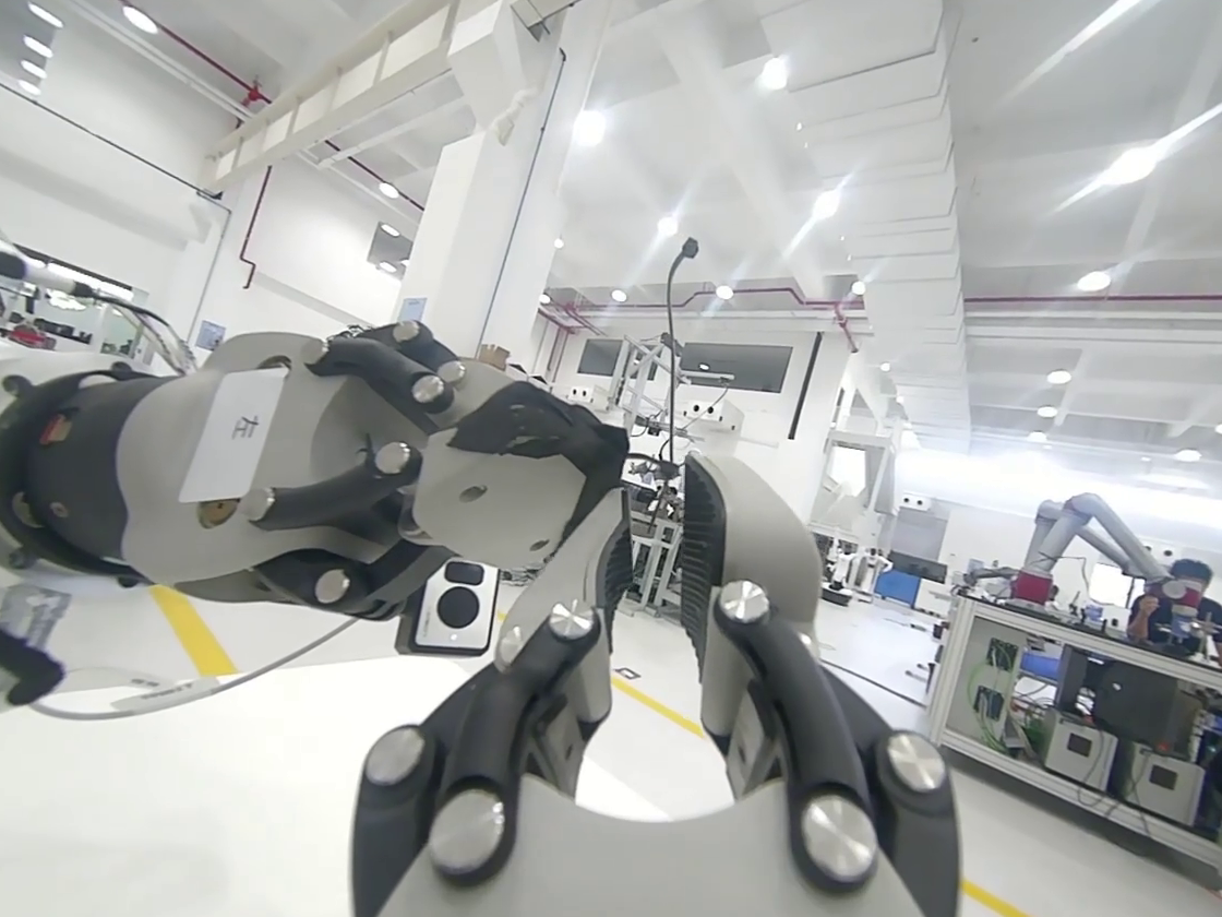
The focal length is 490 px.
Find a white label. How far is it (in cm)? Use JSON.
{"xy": [249, 395], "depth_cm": 13.3}
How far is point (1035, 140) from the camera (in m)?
3.663
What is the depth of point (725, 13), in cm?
352.4
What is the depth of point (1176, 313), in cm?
449.3
